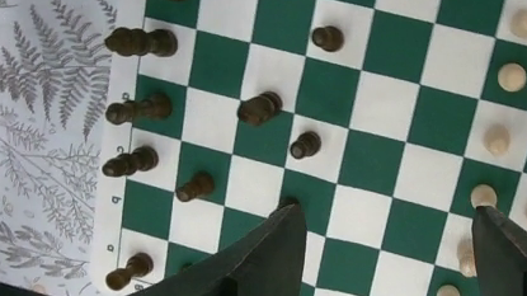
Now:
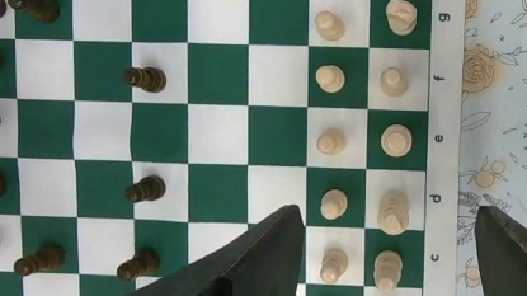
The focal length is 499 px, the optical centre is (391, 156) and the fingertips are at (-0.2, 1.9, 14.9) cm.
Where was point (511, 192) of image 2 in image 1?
out of view
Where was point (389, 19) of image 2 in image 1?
out of view
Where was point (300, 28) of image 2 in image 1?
[491, 18]
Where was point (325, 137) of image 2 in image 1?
[490, 133]
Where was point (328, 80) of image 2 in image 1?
[509, 78]
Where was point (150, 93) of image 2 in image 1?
[325, 51]
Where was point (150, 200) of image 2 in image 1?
[308, 155]
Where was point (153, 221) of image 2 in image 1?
[302, 174]
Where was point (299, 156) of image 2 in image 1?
[458, 145]
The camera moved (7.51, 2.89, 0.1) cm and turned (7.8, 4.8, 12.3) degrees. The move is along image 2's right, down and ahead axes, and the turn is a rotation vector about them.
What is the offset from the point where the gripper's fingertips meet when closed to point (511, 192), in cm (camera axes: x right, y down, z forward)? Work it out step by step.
In image 1: out of view, so can't triangulate
Depth ≈ 30.9 cm
Right of the camera = (x - centre x) × depth / focal length = (511 - 391) × 30.9 / 499 = 7.4 cm
Down from the camera = (y - centre y) × depth / focal length = (192 - 156) × 30.9 / 499 = 2.2 cm
Offset = (right, down, depth) - fingertips = (7.4, 2.2, 30.9) - (-0.2, 1.9, 14.9) = (7.6, 0.3, 16.0) cm
Between the fingers? no
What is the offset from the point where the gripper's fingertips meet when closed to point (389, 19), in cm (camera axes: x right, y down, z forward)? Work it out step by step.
In image 1: out of view, so can't triangulate
Depth ≈ 27.9 cm
Right of the camera = (x - centre x) × depth / focal length = (389 - 391) × 27.9 / 499 = -0.1 cm
Down from the camera = (y - centre y) × depth / focal length = (19 - 156) × 27.9 / 499 = -7.7 cm
Offset = (right, down, depth) - fingertips = (-0.1, -7.7, 27.9) - (-0.2, 1.9, 14.9) = (0.1, -9.6, 13.0) cm
Between the fingers? no
